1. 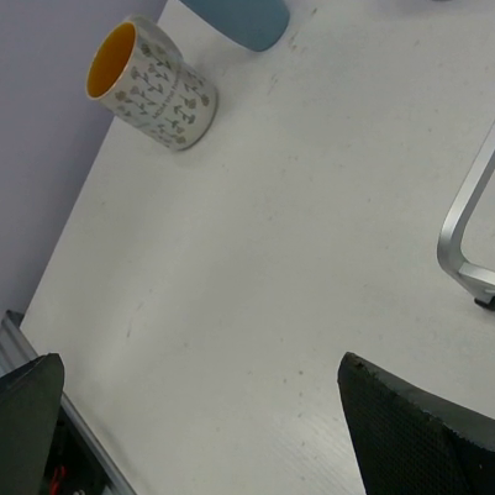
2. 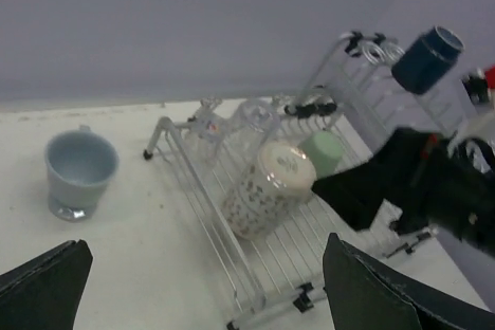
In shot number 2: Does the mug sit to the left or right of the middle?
Left
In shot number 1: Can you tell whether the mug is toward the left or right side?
Left
